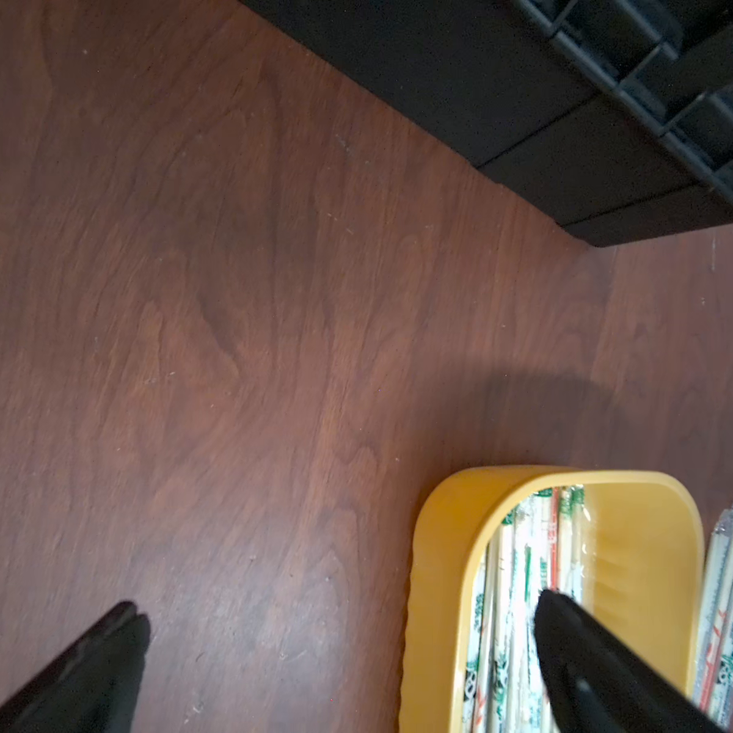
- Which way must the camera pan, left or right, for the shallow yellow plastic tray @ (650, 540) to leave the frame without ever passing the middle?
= left
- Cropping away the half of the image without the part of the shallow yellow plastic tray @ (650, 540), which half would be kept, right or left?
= right
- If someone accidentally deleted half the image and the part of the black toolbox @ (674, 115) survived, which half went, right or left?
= left
